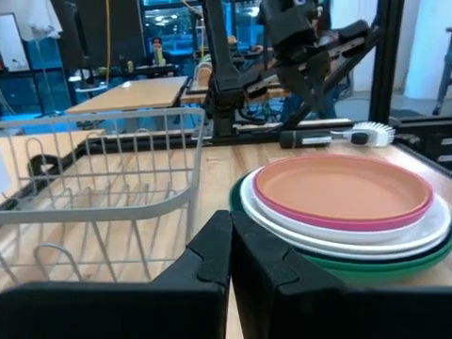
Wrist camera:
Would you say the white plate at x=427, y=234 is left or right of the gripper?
Right, judging by the image.
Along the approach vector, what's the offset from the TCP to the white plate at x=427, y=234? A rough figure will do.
Estimated 0.15 meters.
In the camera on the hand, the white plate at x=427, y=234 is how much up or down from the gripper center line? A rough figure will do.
0.09 meters down in the tool frame.
